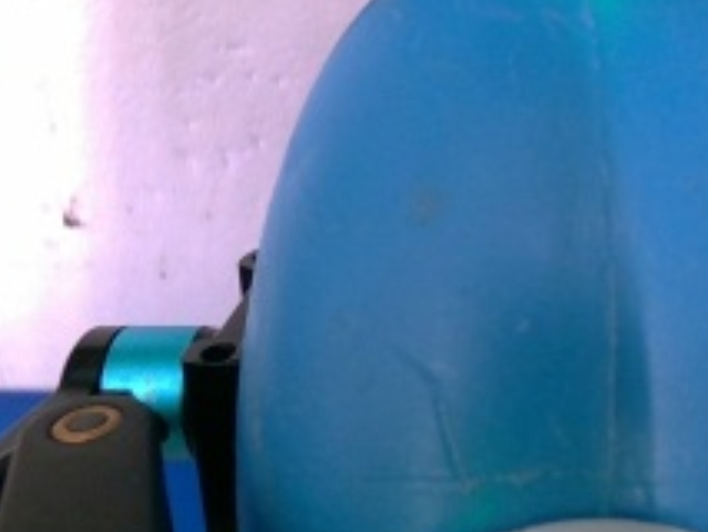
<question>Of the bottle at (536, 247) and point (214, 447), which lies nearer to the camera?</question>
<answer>The bottle at (536, 247).</answer>
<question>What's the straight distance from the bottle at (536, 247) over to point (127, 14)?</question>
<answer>~0.262 m.</answer>
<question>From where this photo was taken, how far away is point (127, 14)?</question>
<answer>~0.287 m.</answer>
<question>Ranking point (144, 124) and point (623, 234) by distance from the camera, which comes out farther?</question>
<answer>Point (144, 124).</answer>
